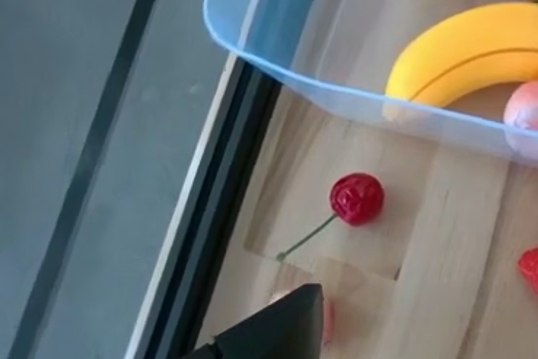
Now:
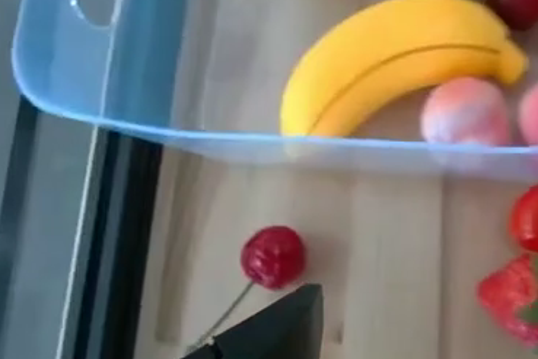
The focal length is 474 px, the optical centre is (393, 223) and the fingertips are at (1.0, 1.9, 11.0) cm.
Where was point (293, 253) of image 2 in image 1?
[374, 198]
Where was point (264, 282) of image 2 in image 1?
[346, 217]
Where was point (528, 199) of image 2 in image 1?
out of view
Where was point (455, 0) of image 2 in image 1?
out of view
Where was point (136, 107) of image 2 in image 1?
[269, 48]
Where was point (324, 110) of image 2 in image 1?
[426, 83]
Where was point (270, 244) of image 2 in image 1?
[357, 187]
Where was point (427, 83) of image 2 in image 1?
[517, 79]
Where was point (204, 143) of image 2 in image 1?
[316, 90]
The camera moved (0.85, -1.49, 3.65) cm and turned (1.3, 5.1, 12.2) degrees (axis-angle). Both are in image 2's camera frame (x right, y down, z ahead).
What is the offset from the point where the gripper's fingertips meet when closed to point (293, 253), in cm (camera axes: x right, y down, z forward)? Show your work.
Match in image 1: (374, 198)
Lens distortion: small
Without the rotation = (374, 198) rotated by (-1.3, -5.1, -12.2) degrees = (328, 218)
Shift in x = 328 − 293 = 35 px
Pixels from centre = 328 − 393 = -65 px
Depth = (focal length × move right − pixels from centre × move ahead) / shift = (474 × 0.85 − (-65) × 3.65) / 35 = (402.9 − (-237.25)) / 35 = 640.15 / 35 = 18.3 cm
Right of the camera = (x − centre x) × depth / focal length = (293 − 393) × 18.3 / 474 = -3.9 cm
Down from the camera = (y − centre y) × depth / focal length = (253 − 223) × 18.3 / 474 = 1.2 cm
Offset = (right, down, depth) − fingertips = (-3.9, 1.2, 18.3) − (1.0, 1.9, 11.0) = (-4.9, -0.7, 7.3) cm
Would closing now pinch that exact spot? no
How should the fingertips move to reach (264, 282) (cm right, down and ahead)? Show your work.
Match in image 1: (346, 217)
Lens distortion: small
Without the rotation = (346, 217) rotated by (-1.3, -5.1, -12.2) degrees = (304, 242)
Shift in x = 304 − 264 = 40 px
Pixels from centre = 304 − 393 = -89 px
Depth = (focal length × move right − pixels from centre × move ahead) / shift = (474 × 0.85 − (-89) × 3.65) / 40 = (402.9 − (-324.85)) / 40 = 727.75 / 40 = 18.2 cm
Right of the camera = (x − centre x) × depth / focal length = (264 − 393) × 18.2 / 474 = -5.0 cm
Down from the camera = (y − centre y) × depth / focal length = (282 − 223) × 18.2 / 474 = 2.3 cm
Offset = (right, down, depth) − fingertips = (-5.0, 2.3, 18.2) − (1.0, 1.9, 11.0) = (-6.0, 0.4, 7.2) cm
Would closing now pinch that exact spot? no
